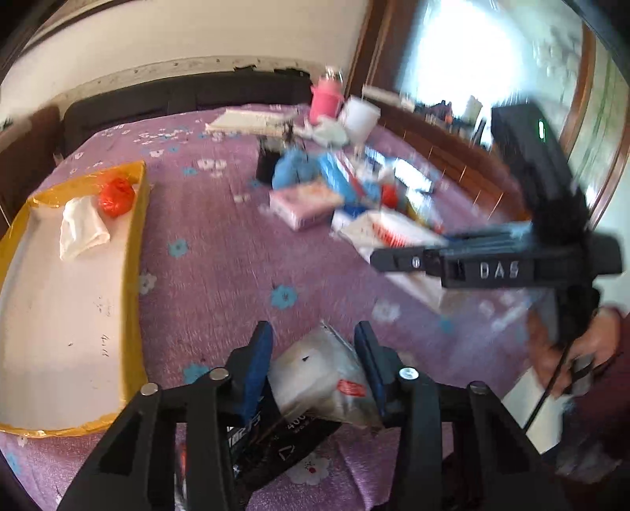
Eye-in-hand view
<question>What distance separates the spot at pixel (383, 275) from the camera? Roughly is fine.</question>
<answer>24 cm</answer>
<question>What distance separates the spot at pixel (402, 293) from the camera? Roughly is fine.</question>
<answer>23 cm</answer>
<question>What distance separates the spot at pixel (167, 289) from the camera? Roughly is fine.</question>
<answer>18 cm</answer>
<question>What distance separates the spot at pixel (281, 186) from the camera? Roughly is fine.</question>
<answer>28 cm</answer>
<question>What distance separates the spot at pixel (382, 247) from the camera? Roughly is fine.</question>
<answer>17 cm</answer>
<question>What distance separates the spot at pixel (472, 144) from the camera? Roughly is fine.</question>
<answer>79 cm</answer>
